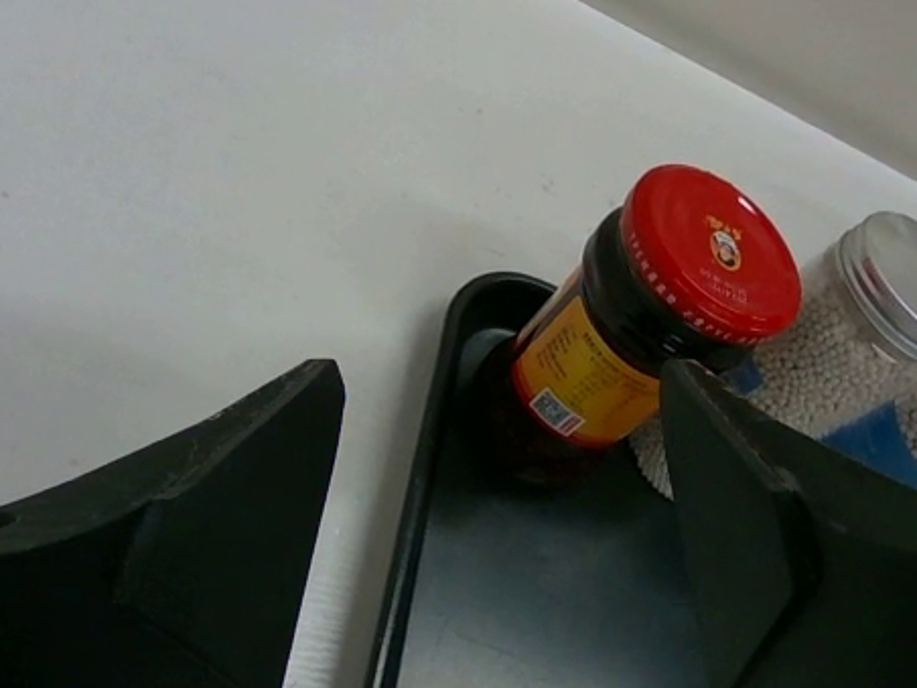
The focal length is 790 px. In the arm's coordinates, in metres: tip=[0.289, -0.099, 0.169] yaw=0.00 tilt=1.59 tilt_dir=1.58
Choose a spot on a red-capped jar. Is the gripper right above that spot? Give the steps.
Red-capped jar: pixel (688, 277)
Where the gripper would land: (276, 618)
Gap right in the image ~ 0.071 m
Gap up in the image ~ 0.069 m
Image right, in the arm's axes = (cos(yaw), sin(yaw)) = (cos(0.00), sin(0.00)) = (1.000, 0.000)
Image up, in the arm's axes = (-sin(yaw), cos(yaw)) = (0.000, 1.000)
Move = gap right * image right + gap up * image up = 0.071 * (1.000, 0.000) + 0.069 * (0.000, 1.000) = (0.071, 0.069) m
Goal = tip + move = (0.289, -0.099) + (0.071, 0.069) = (0.360, -0.030) m
Distance to move = sqrt(0.071**2 + 0.069**2) = 0.099 m
Lined up (within 0.02 m)? 0.099 >= 0.02, so no
